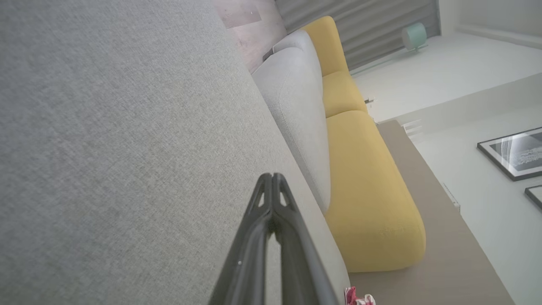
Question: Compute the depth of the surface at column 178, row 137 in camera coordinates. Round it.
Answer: 17 cm.

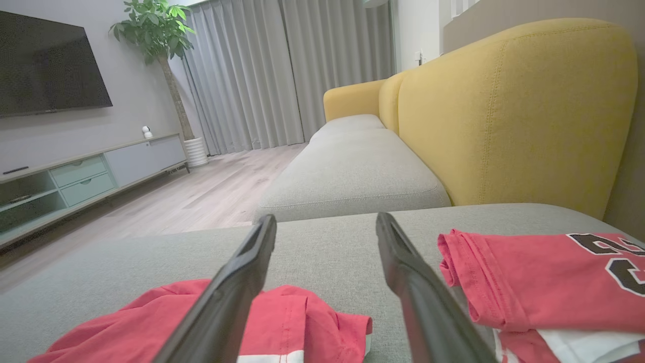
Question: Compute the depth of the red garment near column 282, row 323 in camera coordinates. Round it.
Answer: 20 cm.

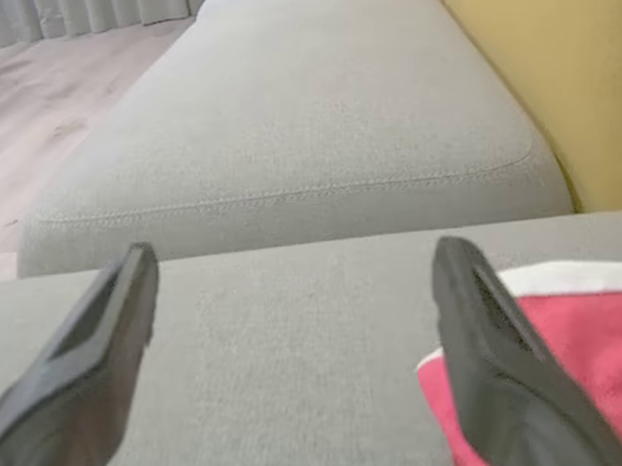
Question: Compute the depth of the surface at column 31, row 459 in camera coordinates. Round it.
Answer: 7 cm.

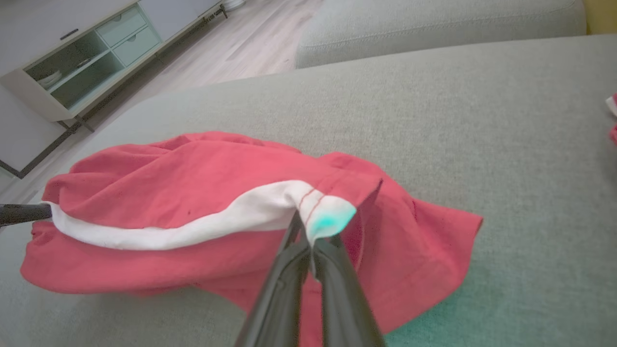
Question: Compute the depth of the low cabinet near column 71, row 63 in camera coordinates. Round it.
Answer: 165 cm.

